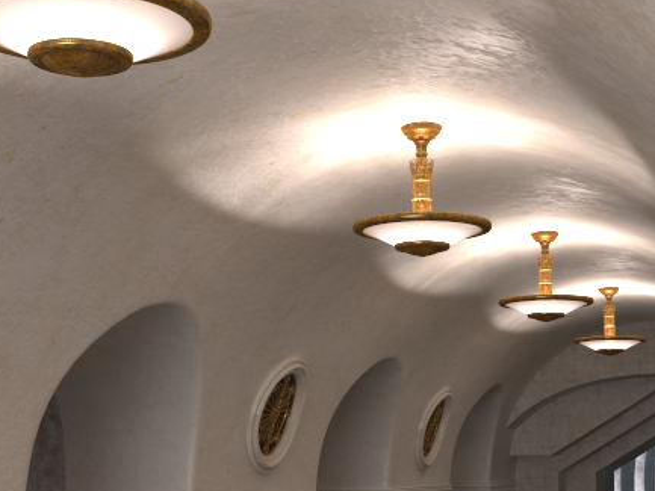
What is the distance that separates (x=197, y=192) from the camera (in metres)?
9.76

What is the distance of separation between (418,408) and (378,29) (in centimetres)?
1131

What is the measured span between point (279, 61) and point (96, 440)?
215 inches

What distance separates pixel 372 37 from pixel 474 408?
52.1 feet

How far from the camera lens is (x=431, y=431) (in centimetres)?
1932

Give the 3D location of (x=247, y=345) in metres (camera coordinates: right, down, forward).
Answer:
(-0.74, 0.93, 12.46)

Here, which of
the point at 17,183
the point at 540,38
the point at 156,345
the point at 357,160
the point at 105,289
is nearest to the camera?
the point at 540,38

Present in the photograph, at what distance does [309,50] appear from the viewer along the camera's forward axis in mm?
8073

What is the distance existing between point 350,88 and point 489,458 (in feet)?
50.5

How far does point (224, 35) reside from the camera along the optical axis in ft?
25.2

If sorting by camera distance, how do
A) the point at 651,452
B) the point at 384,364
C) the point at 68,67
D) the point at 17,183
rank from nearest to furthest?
the point at 68,67, the point at 17,183, the point at 384,364, the point at 651,452

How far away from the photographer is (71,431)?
12507mm

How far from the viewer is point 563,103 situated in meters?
8.27

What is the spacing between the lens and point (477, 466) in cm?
2330

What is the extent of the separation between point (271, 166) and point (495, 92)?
6.76 feet

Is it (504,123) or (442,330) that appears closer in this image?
(504,123)

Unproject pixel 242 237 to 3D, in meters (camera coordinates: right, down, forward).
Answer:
(-0.69, -0.06, 10.93)

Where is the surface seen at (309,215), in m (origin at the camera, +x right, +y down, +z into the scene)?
(-0.15, -0.25, 11.34)

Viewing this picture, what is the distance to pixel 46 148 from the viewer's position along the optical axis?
8.08m

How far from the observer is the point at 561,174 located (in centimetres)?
1111

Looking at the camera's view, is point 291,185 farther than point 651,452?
No

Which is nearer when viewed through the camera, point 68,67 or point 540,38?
point 68,67

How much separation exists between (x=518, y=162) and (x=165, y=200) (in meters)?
3.03
